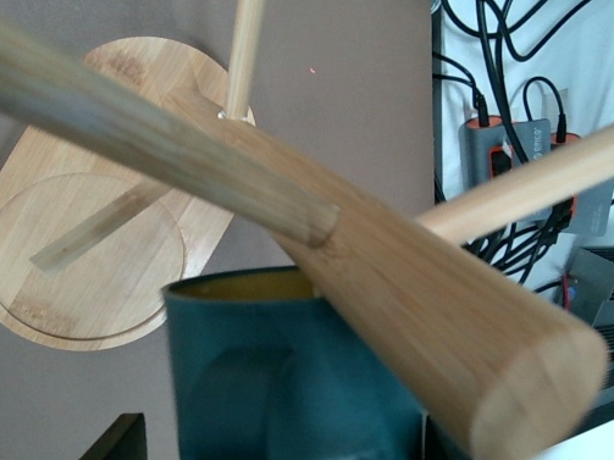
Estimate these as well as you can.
If the thick rack peg near x=433, y=321 got shoved toward the cup near x=286, y=417, would it move to the right from the camera's view?

no

Which of the cup near x=286, y=417 or the thick rack peg near x=433, y=321 could the wrist camera touch with a shorter straight move?

the thick rack peg

Were the wrist camera rolled upside down about its lens axis, would the thick rack peg near x=433, y=321 show up to the left or right of the cup near x=286, y=417?

left

